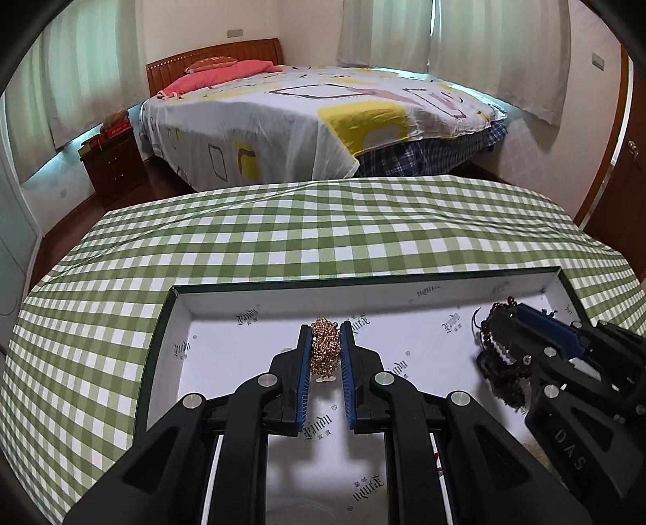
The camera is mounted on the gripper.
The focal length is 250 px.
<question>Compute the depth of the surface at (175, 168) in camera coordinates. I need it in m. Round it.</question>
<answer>1.03</answer>
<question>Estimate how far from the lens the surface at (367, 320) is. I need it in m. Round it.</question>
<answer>0.17</answer>
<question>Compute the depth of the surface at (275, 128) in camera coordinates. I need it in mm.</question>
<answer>375</answer>
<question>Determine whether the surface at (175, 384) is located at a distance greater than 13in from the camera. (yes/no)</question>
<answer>No</answer>
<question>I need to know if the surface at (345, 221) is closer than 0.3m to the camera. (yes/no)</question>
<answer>Yes</answer>
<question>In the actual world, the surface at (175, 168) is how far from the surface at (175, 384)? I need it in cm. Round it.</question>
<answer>127</answer>
